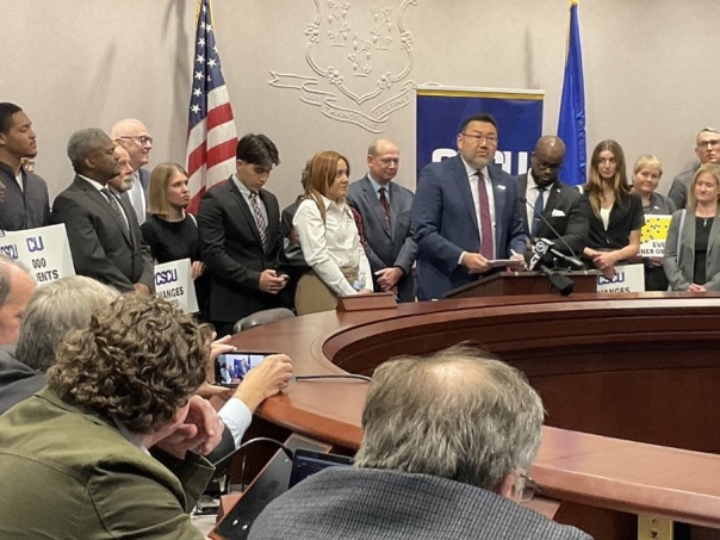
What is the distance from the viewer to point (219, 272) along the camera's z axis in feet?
15.1

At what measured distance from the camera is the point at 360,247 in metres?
4.80

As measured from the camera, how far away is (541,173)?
17.0 ft

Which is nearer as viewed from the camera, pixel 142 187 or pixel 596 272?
pixel 596 272

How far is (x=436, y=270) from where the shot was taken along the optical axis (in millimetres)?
4463

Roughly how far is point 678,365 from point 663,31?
16.2 ft

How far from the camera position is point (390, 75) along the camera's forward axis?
7.01 metres

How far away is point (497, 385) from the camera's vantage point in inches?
47.7

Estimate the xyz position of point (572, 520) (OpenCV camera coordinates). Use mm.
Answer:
(328, 386, 1486)

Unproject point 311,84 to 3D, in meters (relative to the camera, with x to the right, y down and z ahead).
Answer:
(-0.34, -1.31, 6.79)

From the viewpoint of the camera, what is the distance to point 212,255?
4.60m

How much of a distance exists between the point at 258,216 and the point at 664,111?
4499 mm

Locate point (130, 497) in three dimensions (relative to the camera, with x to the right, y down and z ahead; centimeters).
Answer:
(-31, 31, 130)

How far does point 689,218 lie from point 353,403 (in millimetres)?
3731

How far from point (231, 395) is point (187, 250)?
8.60 ft

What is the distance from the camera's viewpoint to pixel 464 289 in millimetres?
4080

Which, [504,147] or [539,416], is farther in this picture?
[504,147]

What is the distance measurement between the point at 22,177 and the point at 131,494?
316 centimetres

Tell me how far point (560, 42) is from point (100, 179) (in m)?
4.60

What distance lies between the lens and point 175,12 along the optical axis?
20.3 ft

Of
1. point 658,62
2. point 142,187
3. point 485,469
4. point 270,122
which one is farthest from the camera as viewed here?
point 658,62

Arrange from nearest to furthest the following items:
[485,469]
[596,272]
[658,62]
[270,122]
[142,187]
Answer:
1. [485,469]
2. [596,272]
3. [142,187]
4. [270,122]
5. [658,62]

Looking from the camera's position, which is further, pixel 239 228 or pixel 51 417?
pixel 239 228
